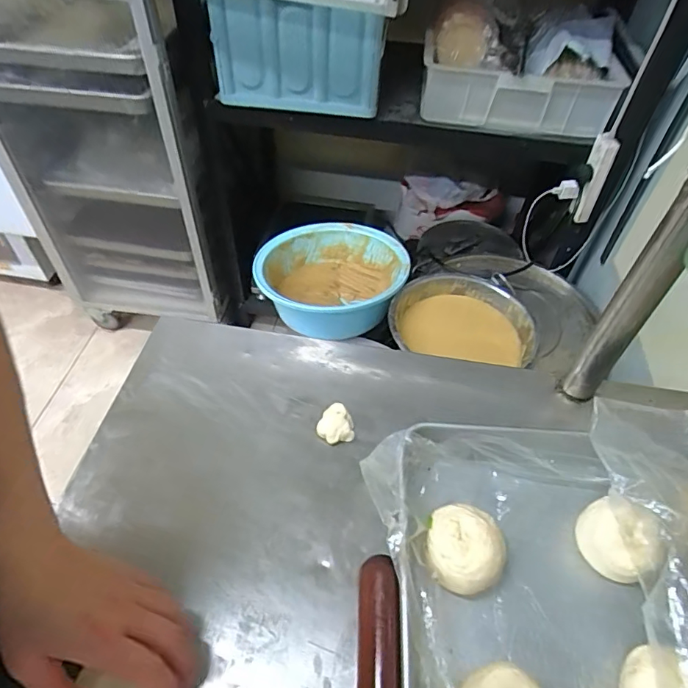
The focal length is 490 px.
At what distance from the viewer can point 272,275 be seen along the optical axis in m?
1.281

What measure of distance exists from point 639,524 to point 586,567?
6.6 cm

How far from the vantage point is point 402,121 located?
3.735ft

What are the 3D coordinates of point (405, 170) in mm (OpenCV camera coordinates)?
(221, -622, 1748)

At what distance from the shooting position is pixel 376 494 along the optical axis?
0.435 meters

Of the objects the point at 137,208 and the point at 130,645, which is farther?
the point at 137,208

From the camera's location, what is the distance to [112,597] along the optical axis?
33.5cm

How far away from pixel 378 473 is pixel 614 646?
0.786 ft

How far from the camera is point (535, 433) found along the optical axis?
487 millimetres

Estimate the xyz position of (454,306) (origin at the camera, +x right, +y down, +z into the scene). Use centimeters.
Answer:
(26.3, -9.0, 115.6)

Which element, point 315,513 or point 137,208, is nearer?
point 315,513

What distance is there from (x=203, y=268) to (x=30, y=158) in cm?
53.2

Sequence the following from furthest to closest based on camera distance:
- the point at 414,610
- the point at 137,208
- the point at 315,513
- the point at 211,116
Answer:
the point at 137,208
the point at 211,116
the point at 315,513
the point at 414,610

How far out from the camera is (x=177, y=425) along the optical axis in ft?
1.735

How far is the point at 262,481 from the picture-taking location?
0.487 m

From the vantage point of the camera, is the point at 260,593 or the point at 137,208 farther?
the point at 137,208

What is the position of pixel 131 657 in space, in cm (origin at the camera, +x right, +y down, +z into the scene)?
(-14.2, 21.0, 32.5)

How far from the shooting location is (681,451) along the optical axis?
47.6 cm

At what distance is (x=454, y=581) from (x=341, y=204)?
5.401 ft

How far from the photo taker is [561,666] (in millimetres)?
398

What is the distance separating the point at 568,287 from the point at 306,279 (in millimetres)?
688

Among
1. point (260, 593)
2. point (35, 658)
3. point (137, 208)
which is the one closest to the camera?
point (35, 658)

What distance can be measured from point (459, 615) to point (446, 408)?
0.275 m
